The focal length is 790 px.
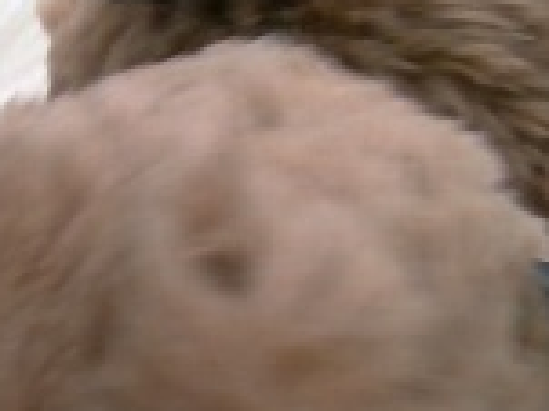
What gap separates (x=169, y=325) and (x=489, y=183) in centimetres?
4.5

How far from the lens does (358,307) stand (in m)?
0.081

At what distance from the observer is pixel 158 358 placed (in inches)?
2.97

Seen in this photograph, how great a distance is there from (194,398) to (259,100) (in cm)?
4.0

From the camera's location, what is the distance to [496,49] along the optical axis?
140 millimetres

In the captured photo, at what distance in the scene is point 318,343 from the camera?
0.256 ft

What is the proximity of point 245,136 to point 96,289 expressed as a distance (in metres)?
0.025

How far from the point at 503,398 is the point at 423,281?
0.56 inches

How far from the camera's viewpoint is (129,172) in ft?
0.285

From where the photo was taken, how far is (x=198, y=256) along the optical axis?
8.1cm

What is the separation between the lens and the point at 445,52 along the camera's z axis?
5.34 inches

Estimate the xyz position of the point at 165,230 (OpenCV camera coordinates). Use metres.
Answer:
(-0.011, 0.003, 0.082)

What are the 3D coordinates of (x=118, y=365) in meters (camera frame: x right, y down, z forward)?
(-0.015, 0.016, 0.076)

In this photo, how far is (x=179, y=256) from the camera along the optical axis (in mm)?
81

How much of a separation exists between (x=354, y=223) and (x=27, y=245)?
0.035m

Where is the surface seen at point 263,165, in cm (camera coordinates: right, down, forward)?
(-0.2, -0.4, 8.8)

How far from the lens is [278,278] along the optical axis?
0.263 feet
